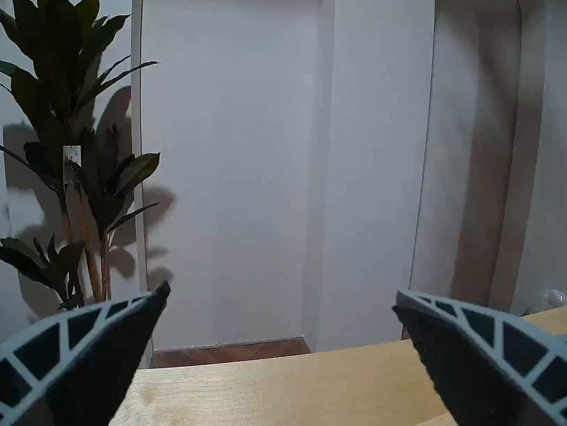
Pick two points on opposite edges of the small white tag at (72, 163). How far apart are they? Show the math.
True size ≈ 12.5 cm
Endpoints: (72, 145), (72, 183)
Apparent size = 183 − 145 = 38 px
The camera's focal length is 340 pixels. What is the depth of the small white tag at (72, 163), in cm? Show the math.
Depth = focal length × true size / apparent size = 340 × 12.5 / 38 = 111.8 cm
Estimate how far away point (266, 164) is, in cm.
161.7
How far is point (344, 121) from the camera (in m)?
1.467
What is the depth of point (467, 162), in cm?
191.8
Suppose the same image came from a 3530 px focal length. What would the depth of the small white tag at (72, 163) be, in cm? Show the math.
Depth = focal length × true size / apparent size = 3530 × 12.5 / 38 = 1161.2 cm
